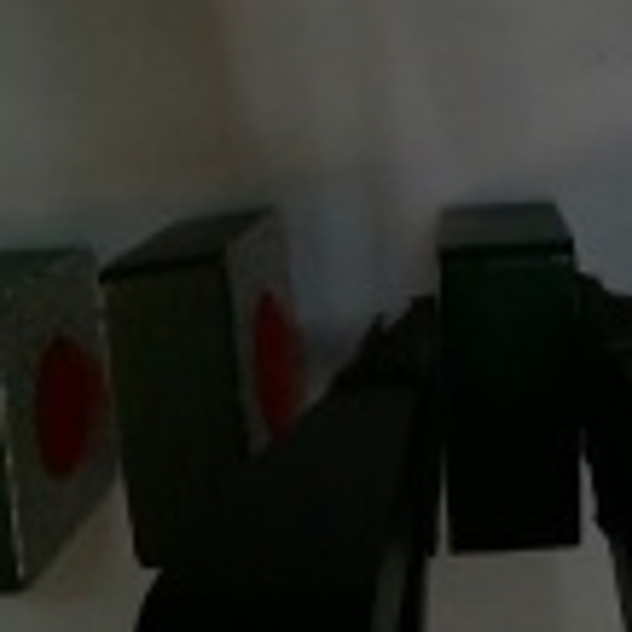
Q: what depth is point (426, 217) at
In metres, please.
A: 0.179 m.
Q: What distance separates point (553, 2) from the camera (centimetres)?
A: 16.7 cm.
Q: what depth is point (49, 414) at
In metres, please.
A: 0.170 m.
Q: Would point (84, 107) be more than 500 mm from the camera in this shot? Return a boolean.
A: False
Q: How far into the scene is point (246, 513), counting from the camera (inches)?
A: 3.5 in.
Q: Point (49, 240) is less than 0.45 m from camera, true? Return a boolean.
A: True
